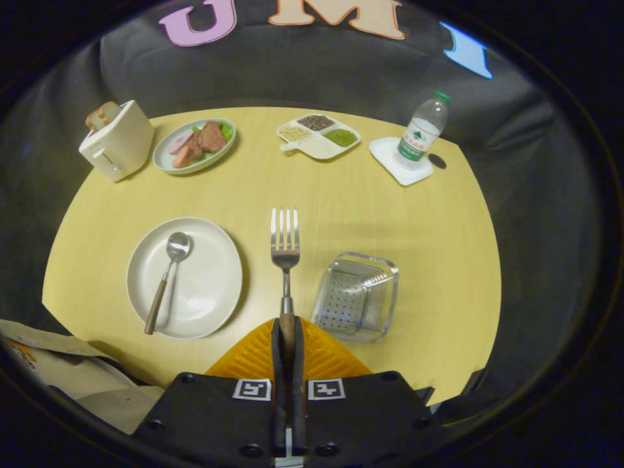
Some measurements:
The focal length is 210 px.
- I want to know how far the spoon at x=166, y=278 is from the camera.
- Around 281 mm
- I want to know how far the pale wooden table at x=364, y=214 is from the camera.
- Around 376 mm
- I want to know how far the divided tray at x=318, y=136 is from the camera.
- Around 439 mm
- I want to know how far the fork at x=285, y=260 is from the camera.
- Around 152 mm
- I want to know how far the round white plate at x=208, y=286 is from the camera.
- Around 292 mm
- I want to know how far the cutlery holder at x=356, y=298 is from the camera.
- Around 300 mm
- depth of the white square coaster at x=390, y=163
- Around 428 mm
